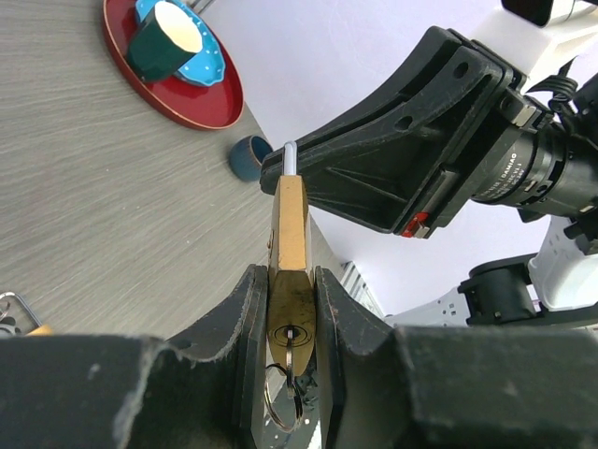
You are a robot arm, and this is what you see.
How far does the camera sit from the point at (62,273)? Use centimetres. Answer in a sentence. The point at (62,273) lies at roughly 41.3 cm from the camera.
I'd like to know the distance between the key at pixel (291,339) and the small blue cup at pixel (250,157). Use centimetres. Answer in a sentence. The segment joining the key at pixel (291,339) and the small blue cup at pixel (250,157) has a length of 59.5 cm.
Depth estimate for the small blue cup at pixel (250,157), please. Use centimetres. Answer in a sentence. Seen from the camera, the small blue cup at pixel (250,157) lies at a depth of 69.3 cm.
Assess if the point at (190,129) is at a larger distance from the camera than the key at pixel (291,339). yes
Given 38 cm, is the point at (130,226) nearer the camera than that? no
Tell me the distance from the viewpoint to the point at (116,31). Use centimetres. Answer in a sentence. The range from the camera to the point at (116,31) is 60.4 cm.
